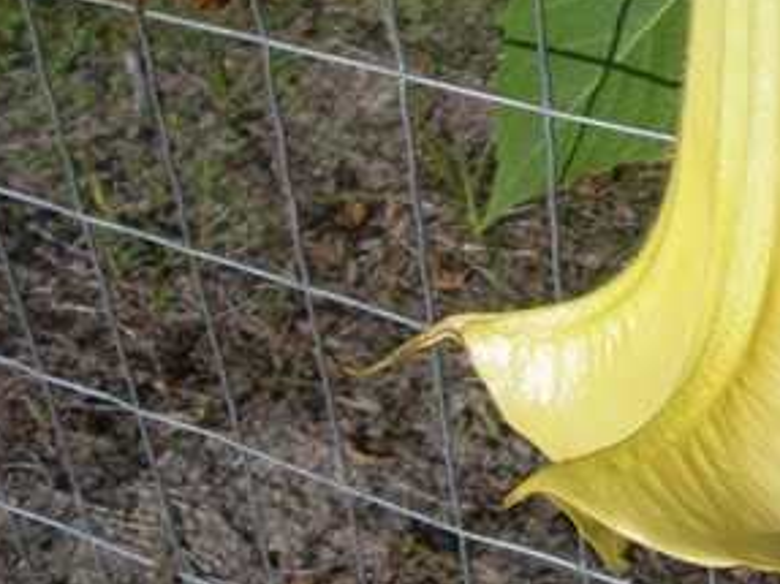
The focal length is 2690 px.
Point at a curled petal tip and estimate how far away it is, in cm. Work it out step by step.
Pixel: (409, 349)
Edges: (349, 376), (466, 319)
Size in pixels = √((466 - 349)² + (376 - 319)²) = 130 px
Physical size ≈ 2.9 cm
Depth = focal length × physical size / size in pixels = 2690 × 2.9 / 130 = 60.0 cm
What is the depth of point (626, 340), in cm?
56.8
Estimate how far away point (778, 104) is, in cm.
53.4
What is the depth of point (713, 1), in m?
0.539
